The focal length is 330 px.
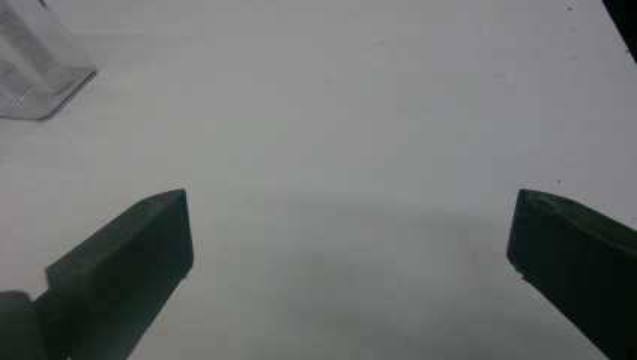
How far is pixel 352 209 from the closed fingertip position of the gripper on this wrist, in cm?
3.7

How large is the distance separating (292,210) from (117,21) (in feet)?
0.938

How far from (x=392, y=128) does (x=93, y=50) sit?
0.265 m

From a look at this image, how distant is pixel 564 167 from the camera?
146 mm

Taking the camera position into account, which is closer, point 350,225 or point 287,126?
point 350,225

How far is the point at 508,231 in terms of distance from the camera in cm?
13.2

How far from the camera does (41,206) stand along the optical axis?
0.175m

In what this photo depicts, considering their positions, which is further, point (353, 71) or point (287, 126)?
point (353, 71)

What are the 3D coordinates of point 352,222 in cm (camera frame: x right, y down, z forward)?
(1.5, 1.9, 14.4)

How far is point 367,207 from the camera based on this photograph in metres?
0.147

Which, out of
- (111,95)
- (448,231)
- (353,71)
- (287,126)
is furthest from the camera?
(111,95)

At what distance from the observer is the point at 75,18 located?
0.329 m

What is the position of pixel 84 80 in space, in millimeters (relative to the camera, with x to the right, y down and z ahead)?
(-172, -74, 240)

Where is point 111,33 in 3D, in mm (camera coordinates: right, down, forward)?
(-184, -131, 290)

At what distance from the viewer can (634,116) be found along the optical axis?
0.159 metres

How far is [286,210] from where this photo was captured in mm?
152

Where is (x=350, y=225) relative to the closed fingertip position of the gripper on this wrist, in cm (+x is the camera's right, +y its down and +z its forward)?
(0.5, 1.4, 3.0)

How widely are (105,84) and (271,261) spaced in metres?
0.200

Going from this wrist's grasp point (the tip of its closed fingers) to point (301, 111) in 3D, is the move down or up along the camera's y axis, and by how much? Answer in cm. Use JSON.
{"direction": "up", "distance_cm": 4.6}

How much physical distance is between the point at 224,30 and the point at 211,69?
5.2 centimetres

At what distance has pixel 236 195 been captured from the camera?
16.1 centimetres

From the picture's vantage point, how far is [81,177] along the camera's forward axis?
184mm

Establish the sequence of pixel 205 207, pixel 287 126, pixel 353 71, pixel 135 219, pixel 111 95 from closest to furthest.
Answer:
pixel 135 219, pixel 205 207, pixel 287 126, pixel 353 71, pixel 111 95

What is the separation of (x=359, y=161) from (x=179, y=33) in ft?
0.679

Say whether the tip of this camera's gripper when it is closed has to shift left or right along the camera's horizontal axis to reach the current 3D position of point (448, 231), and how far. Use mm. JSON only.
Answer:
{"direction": "right", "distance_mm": 45}

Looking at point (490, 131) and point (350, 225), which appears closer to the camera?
point (350, 225)

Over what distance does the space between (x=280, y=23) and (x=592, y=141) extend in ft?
0.717
